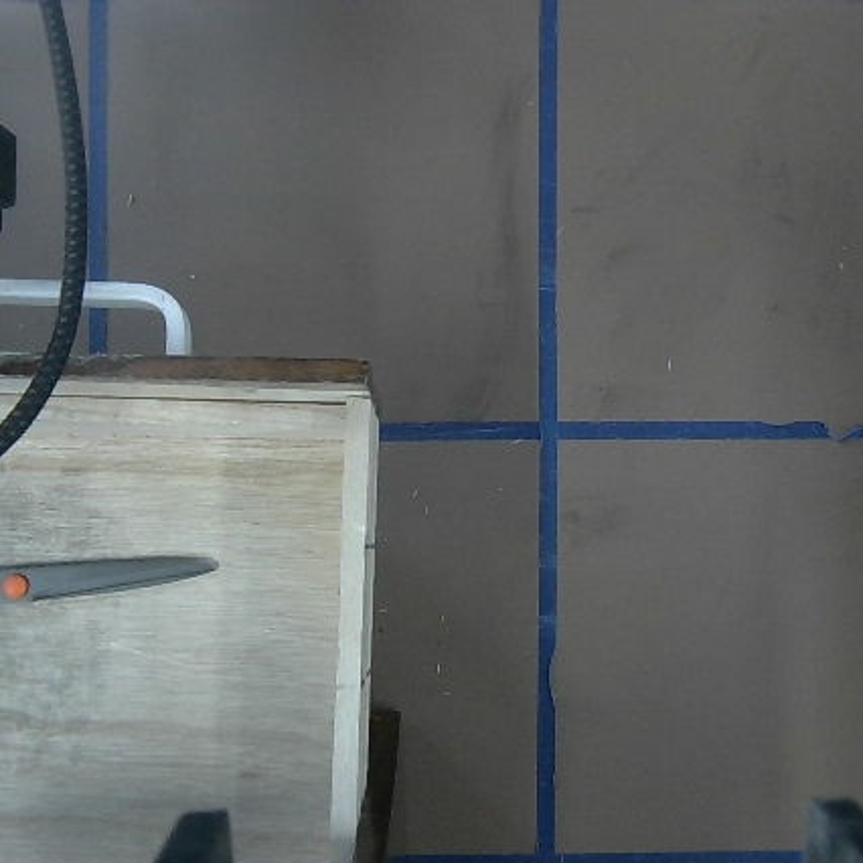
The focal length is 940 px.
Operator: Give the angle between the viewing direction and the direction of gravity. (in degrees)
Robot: 2°
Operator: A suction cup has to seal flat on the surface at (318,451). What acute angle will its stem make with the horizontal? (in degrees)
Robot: 31°
